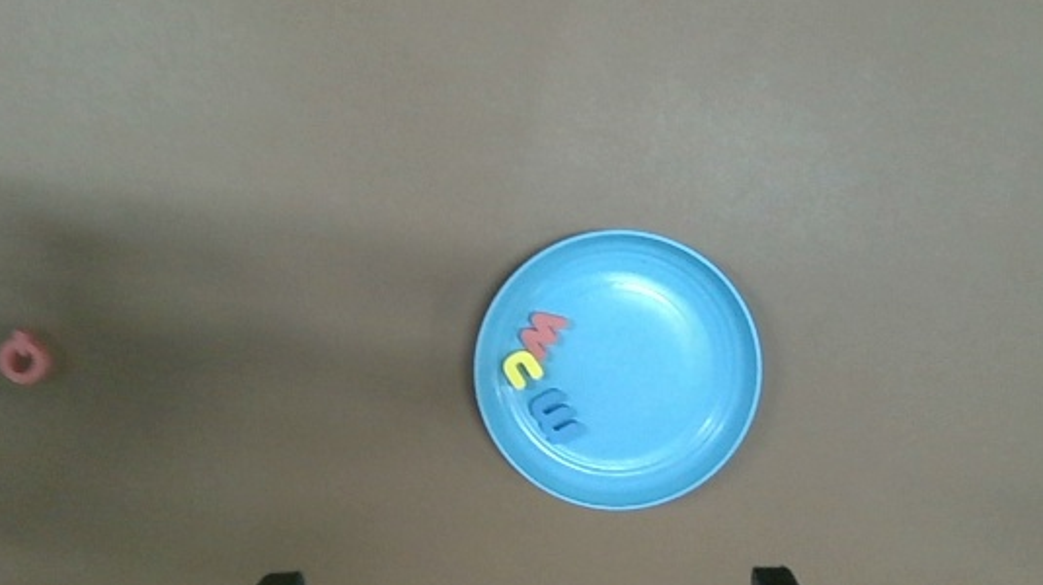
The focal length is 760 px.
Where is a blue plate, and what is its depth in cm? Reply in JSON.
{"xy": [618, 361], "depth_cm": 53.7}
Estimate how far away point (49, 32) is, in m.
0.512
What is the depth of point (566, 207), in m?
0.528
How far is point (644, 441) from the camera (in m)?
0.543
